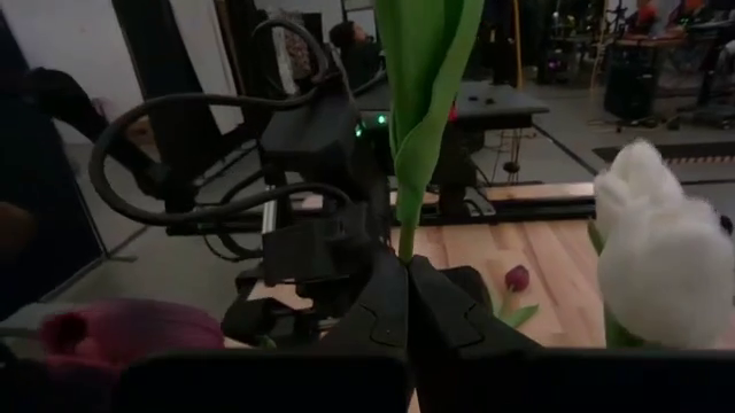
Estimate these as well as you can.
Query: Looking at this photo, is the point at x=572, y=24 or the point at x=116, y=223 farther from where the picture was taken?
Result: The point at x=572, y=24
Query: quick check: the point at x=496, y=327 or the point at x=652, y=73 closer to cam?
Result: The point at x=496, y=327
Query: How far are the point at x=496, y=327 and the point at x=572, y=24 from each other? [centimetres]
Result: Roughly 607 cm
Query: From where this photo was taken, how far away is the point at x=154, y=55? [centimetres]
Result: Roughly 300 cm
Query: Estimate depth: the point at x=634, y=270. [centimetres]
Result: Roughly 10 cm
